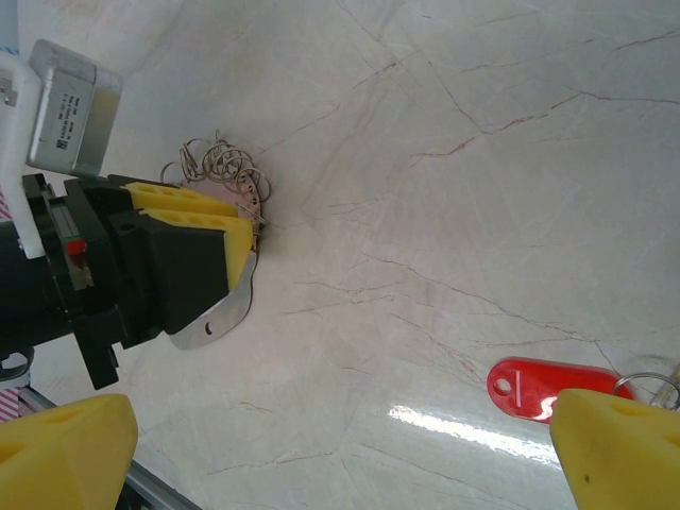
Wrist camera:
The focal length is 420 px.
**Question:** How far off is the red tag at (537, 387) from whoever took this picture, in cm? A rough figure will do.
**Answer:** 15 cm

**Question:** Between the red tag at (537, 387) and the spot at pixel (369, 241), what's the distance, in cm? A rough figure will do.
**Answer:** 10 cm

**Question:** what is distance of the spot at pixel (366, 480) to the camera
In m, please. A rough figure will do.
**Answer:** 0.21 m

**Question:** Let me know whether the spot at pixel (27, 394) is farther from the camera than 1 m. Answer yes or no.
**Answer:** No

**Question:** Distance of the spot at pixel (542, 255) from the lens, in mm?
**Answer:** 154 mm

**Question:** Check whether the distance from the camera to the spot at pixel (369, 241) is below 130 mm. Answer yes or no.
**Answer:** No

